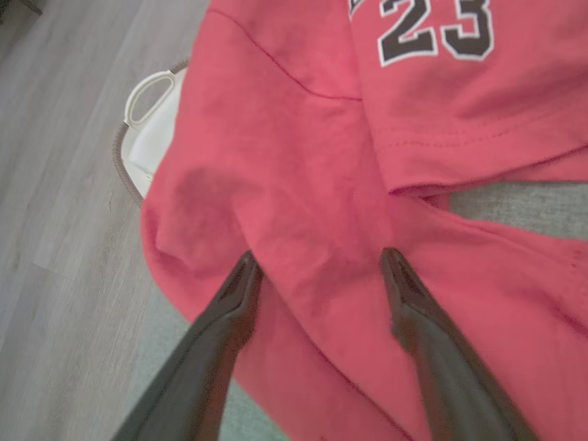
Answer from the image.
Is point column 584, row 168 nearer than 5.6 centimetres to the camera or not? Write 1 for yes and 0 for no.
0
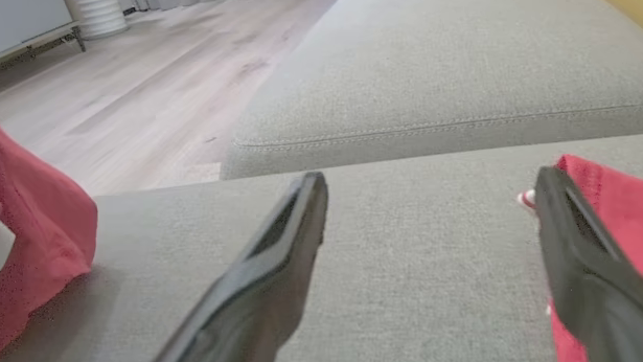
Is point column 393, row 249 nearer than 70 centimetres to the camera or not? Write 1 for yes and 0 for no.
1
